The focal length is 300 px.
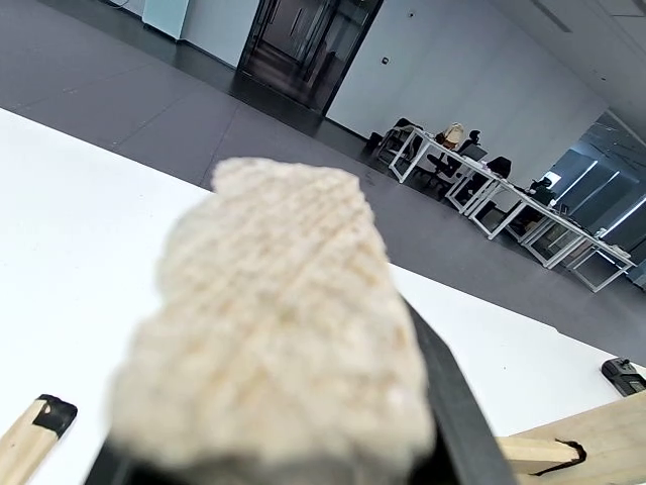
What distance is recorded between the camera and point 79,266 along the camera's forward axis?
0.258 m

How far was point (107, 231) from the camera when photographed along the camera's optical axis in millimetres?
298

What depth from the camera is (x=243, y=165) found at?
0.081 meters

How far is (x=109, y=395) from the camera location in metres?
0.204

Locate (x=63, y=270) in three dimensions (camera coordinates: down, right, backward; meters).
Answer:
(0.015, -0.206, -0.248)

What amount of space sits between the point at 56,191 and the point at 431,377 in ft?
1.250

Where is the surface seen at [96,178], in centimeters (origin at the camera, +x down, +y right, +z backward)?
(-8.3, -24.9, -34.5)

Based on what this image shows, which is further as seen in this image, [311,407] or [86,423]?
[86,423]

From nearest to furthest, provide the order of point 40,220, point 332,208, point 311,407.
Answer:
point 311,407, point 332,208, point 40,220

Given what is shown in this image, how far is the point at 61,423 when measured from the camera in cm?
17.8

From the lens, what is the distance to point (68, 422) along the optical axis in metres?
0.182

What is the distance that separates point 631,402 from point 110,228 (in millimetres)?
459

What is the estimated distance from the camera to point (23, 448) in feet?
0.527

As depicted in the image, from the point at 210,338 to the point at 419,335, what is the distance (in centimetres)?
4.4

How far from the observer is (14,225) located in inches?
10.03

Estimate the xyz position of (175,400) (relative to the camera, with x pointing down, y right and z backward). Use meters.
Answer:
(0.025, -0.024, -0.051)

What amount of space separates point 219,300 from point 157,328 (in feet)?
0.040

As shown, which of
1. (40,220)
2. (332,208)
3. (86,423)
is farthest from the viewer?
(40,220)

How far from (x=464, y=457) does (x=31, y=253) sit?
322 mm

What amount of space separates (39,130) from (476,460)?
1.641 ft

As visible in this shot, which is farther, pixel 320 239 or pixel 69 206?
pixel 69 206

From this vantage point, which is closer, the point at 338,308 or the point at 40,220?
the point at 338,308

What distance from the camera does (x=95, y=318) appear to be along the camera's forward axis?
23.3 centimetres
